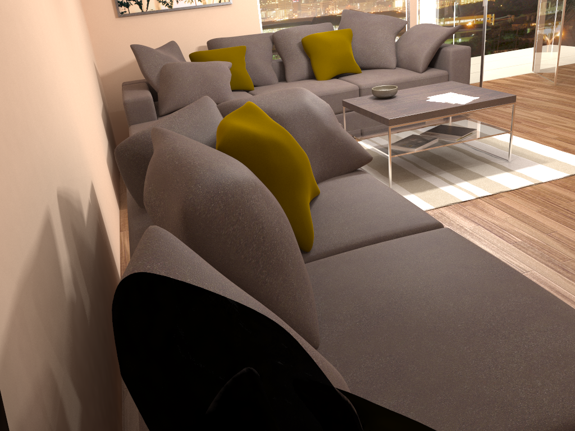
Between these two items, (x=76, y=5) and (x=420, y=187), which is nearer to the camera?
(x=420, y=187)

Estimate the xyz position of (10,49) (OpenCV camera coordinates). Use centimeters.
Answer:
(-85, -51, 153)

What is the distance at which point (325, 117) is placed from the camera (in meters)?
2.71

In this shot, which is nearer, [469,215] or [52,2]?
[52,2]

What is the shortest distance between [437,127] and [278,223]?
124 inches

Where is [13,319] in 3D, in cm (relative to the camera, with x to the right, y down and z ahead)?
(-56, 21, 101)

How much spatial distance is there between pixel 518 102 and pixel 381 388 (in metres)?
5.53

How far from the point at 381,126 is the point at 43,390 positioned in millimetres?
3897

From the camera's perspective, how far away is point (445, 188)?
12.4 ft

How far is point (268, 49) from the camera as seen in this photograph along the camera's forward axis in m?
5.54

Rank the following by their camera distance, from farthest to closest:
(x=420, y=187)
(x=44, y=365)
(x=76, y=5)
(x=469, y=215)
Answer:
(x=76, y=5), (x=420, y=187), (x=469, y=215), (x=44, y=365)

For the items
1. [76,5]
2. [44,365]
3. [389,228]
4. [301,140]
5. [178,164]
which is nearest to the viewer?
[44,365]

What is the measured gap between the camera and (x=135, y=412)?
2031 mm

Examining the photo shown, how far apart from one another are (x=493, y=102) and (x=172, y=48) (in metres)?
3.22

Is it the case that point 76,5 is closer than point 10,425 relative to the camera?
No

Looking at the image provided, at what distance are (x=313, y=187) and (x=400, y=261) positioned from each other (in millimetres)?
629

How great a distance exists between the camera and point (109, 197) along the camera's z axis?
11.6 ft

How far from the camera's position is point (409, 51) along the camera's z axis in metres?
5.29

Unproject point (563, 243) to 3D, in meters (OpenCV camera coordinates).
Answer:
(1.60, 0.16, 2.88)

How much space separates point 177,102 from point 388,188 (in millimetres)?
2704

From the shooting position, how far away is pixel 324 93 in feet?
16.0

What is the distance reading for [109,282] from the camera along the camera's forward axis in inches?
99.3

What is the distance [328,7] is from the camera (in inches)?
239
